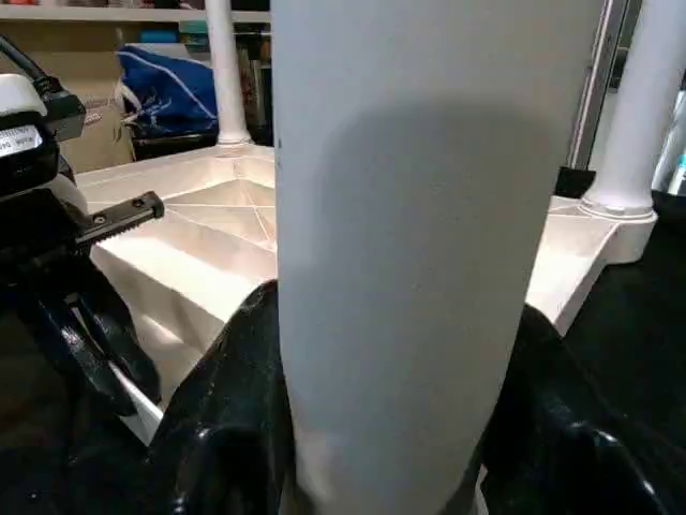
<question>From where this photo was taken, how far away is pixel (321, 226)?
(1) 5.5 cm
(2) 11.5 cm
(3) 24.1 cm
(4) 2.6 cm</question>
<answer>(1) 5.5 cm</answer>
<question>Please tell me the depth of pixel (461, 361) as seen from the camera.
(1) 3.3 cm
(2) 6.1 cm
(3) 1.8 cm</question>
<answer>(2) 6.1 cm</answer>
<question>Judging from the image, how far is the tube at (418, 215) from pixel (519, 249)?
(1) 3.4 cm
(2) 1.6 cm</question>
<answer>(2) 1.6 cm</answer>
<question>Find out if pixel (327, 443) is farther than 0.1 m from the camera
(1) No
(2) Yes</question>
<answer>(1) No</answer>
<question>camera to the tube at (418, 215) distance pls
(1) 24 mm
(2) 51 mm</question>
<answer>(2) 51 mm</answer>
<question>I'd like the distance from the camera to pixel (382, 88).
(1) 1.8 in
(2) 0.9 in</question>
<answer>(1) 1.8 in</answer>
